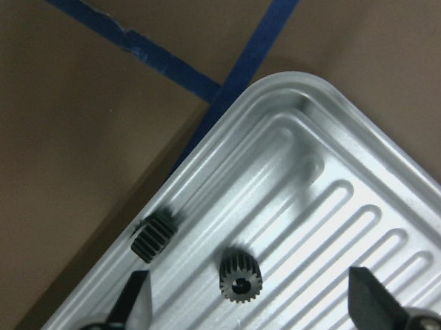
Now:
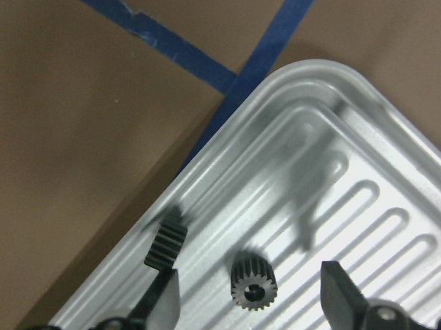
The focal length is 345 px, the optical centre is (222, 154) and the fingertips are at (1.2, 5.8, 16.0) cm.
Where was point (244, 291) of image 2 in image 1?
[232, 284]
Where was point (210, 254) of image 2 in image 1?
[199, 251]
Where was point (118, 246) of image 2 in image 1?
[114, 246]
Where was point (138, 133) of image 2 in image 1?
[131, 139]
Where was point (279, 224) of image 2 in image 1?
[263, 222]
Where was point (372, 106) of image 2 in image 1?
[343, 113]
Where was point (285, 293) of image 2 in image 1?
[271, 286]
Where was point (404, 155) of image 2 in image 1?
[375, 157]
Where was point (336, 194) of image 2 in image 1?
[314, 194]
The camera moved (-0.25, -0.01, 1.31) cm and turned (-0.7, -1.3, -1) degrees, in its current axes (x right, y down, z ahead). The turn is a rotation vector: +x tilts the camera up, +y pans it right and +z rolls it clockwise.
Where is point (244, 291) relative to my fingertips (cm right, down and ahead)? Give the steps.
Match in image 1: (232, 284)
Lens distortion: small
Without the rotation = (232, 284) rotated by (0.7, 1.3, 1) degrees = (238, 280)
Disparity in y = 280 - 291 = -11 px
Pixels from centre = 280 - 154 = 126 px
Depth = (focal length × move down - pixels from centre × move ahead) / disparity = (345 × (-0.01) - 126 × 1.31) / (-11) = (-3.45 - 165.06) / (-11) = -168.51 / (-11) = 15.3 cm
Right of the camera = (x - centre x) × depth / focal length = (244 - 222) × 15.3 / 345 = 1.0 cm
Down from the camera = (y - centre y) × depth / focal length = (291 - 154) × 15.3 / 345 = 6.1 cm
Offset = (right, down, depth) - fingertips = (1.0, 6.1, 15.3) - (1.2, 5.8, 16.0) = (-0.2, 0.3, -0.7) cm
If I closed now, would that point be between the fingertips? yes
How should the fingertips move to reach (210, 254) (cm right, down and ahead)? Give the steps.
Match in image 1: (199, 251)
Lens distortion: small
Without the rotation = (199, 251) rotated by (0.7, 1.3, 1) degrees = (205, 246)
Disparity in y = 246 - 254 = -8 px, too small to triangulate
Estimated depth ≈ 16.7 cm
Right of the camera = (x - centre x) × depth / focal length = (210 - 222) × 16.7 / 345 = -0.6 cm
Down from the camera = (y - centre y) × depth / focal length = (254 - 154) × 16.7 / 345 = 4.8 cm
Offset = (right, down, depth) - fingertips = (-0.6, 4.8, 16.7) - (1.2, 5.8, 16.0) = (-1.8, -1.0, 0.7) cm
If I closed now, would that point be between the fingertips? maybe
